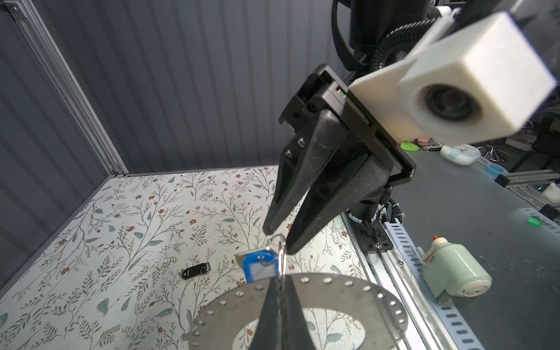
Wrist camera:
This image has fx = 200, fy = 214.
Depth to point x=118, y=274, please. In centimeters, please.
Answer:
40.2 cm.
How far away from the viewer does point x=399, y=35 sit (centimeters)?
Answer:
14.0 cm.
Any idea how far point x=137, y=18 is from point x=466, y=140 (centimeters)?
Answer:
68.8 cm.
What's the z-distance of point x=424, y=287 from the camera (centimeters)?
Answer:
37.1 cm.
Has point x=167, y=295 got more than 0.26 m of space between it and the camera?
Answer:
Yes.
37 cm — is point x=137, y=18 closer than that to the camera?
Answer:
No.
